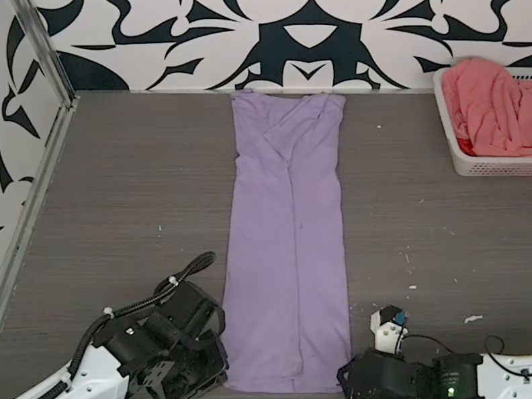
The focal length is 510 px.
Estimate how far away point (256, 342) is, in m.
0.850
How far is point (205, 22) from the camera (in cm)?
113.2
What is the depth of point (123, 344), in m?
0.591
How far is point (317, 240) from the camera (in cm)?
97.2
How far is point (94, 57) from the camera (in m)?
1.211
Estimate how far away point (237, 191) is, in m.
1.047
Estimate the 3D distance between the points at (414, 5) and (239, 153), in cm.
49.9
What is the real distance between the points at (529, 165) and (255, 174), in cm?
55.8
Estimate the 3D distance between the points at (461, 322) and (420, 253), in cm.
14.1
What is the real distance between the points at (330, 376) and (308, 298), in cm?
13.7
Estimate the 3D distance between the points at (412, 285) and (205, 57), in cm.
68.7
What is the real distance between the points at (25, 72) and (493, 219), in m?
1.042
